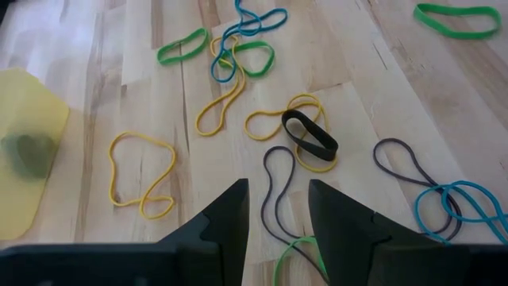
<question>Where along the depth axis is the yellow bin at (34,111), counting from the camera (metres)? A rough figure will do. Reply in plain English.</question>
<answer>In this image, the depth of the yellow bin at (34,111) is roughly 0.29 m.</answer>
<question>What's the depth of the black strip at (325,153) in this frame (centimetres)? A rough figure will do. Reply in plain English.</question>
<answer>The camera is separated from the black strip at (325,153) by 21 cm.</answer>
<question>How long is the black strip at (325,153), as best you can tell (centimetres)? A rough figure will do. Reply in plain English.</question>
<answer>The maximum extent of the black strip at (325,153) is roughly 6 cm.</answer>
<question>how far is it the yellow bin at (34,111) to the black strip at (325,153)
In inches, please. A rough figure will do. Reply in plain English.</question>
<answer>A straight line from the yellow bin at (34,111) to the black strip at (325,153) would be 13 in long.</answer>
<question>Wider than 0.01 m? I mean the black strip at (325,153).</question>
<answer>Yes</answer>
